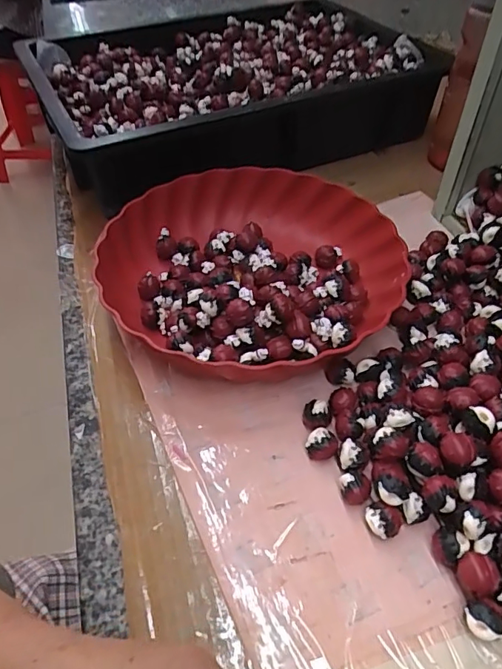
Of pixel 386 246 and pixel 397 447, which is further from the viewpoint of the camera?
pixel 386 246

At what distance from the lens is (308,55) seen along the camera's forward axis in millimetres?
635

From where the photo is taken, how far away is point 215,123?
0.48m

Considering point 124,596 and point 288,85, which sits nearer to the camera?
point 124,596

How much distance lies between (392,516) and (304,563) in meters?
0.06

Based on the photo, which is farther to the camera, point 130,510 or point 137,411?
point 137,411

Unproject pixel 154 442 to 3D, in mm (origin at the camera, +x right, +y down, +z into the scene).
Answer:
(-65, 73, 333)

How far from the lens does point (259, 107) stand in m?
0.52

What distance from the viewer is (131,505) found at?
0.31 m

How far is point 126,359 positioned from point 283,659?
0.23 metres

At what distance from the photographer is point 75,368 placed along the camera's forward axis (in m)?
0.39

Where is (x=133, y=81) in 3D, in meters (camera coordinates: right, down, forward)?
(-0.143, -0.310, 0.603)

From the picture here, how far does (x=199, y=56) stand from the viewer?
68.8 cm

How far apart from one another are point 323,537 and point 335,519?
1.4cm

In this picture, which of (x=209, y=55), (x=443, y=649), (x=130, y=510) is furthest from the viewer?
(x=209, y=55)

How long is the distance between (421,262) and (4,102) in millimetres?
2639

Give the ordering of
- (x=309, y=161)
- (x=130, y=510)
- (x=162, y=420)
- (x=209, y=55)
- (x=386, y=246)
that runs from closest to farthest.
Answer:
(x=130, y=510) → (x=162, y=420) → (x=386, y=246) → (x=309, y=161) → (x=209, y=55)

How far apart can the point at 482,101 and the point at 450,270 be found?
0.15 m

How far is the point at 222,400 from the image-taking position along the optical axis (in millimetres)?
357

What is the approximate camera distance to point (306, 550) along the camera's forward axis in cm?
28.3

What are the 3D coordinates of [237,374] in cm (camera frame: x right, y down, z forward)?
(-0.9, 2.7, 33.4)

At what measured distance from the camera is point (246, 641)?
253mm

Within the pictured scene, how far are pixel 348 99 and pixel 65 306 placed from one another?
1.241ft
